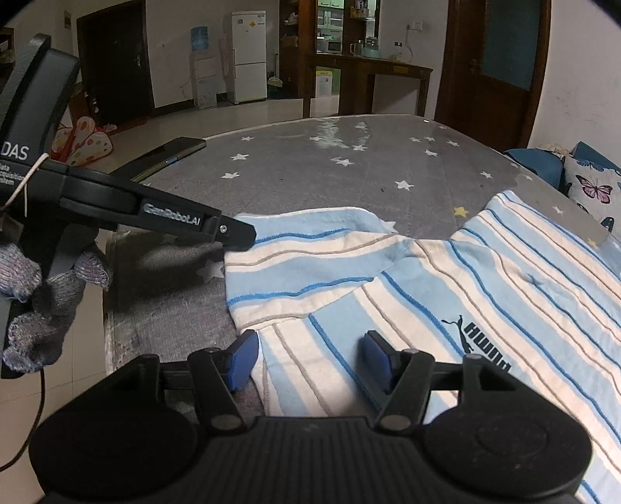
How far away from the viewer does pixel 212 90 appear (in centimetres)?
346.8

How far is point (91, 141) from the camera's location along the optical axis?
2.10 metres

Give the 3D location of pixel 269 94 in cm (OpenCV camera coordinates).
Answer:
(-59.0, -259.2, 370.8)

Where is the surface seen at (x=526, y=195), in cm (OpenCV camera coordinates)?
(33.7, -11.5, 34.5)

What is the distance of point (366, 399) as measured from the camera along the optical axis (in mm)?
141

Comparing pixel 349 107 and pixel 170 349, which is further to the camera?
pixel 349 107

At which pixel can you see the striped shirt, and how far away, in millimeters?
(446, 279), 194 millimeters

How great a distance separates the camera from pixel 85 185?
8.9 cm

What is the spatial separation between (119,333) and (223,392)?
0.15m

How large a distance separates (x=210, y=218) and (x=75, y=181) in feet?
0.24

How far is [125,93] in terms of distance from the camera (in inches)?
116.87

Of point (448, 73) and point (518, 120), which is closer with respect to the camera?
point (518, 120)

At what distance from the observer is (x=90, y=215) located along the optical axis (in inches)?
3.65

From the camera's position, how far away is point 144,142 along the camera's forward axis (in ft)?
8.42

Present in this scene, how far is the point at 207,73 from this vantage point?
3.28 meters

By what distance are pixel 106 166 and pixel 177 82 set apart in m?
2.03

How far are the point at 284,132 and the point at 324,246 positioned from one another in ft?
1.10

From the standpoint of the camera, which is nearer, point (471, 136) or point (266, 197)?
point (266, 197)
